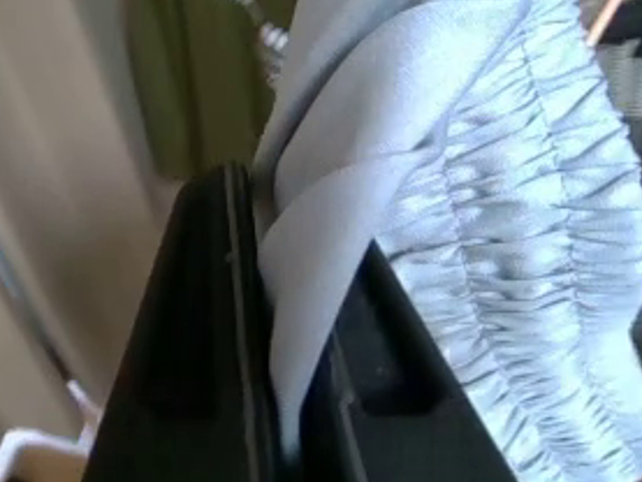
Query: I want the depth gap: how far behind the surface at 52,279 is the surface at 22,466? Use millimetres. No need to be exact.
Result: My estimate is 248 mm.
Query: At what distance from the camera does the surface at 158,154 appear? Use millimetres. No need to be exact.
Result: The depth is 964 mm.
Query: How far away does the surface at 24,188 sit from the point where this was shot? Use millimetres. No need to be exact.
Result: 882 mm or so.
